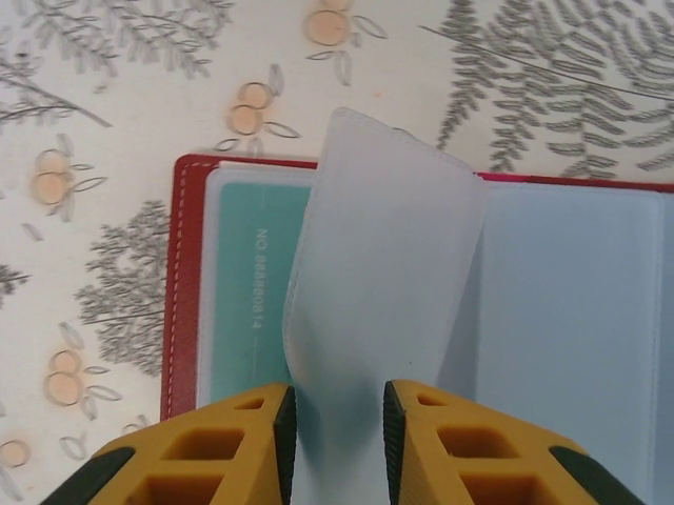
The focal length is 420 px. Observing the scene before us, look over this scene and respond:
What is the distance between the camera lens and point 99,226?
123 mm

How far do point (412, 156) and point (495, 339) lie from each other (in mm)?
58

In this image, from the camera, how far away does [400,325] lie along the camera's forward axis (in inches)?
4.55

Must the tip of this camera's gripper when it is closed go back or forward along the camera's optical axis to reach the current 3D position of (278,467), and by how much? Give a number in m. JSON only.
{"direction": "back", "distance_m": 0.020}

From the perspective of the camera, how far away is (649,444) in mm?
124

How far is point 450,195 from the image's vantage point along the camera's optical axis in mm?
117

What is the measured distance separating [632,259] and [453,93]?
7.4 centimetres

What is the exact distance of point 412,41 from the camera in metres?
0.124

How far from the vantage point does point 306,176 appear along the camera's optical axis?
0.118m

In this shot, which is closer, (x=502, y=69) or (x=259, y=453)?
(x=259, y=453)

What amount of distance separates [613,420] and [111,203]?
0.538 ft

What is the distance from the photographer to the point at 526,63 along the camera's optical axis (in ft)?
0.407

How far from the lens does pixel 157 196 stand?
123mm

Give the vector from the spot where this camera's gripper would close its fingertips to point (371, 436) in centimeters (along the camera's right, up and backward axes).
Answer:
(0.9, -1.7, -2.2)

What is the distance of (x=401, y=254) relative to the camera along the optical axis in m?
0.114

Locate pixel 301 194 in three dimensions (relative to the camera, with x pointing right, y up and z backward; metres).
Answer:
(-0.010, 0.016, -0.117)

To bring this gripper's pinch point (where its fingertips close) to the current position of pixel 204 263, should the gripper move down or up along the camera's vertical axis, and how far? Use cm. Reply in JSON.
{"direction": "up", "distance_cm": 3.1}

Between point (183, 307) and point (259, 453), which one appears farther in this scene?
point (183, 307)

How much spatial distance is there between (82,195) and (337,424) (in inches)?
3.94

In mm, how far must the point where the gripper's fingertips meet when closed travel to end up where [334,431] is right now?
24

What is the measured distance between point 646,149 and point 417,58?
0.074 meters

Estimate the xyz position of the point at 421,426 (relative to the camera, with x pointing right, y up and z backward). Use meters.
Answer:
(0.014, -0.030, -0.070)

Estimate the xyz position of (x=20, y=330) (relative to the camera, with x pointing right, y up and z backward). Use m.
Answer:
(-0.095, -0.024, -0.123)

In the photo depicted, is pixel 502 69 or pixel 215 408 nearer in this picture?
pixel 215 408

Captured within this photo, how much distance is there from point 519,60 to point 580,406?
105 mm
